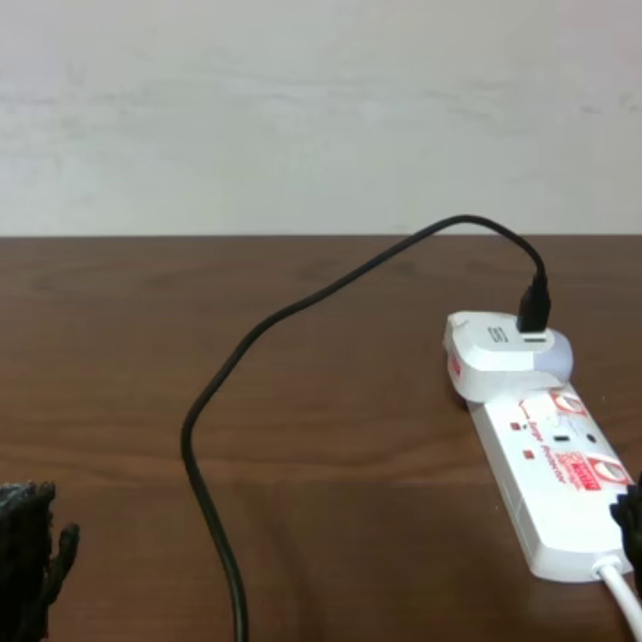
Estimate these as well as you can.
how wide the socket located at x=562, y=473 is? 0.065 meters.
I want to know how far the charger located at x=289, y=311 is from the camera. 0.480 meters.
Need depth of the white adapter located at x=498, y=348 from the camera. 0.337 meters.
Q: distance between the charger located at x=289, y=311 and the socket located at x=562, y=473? 0.253 meters.
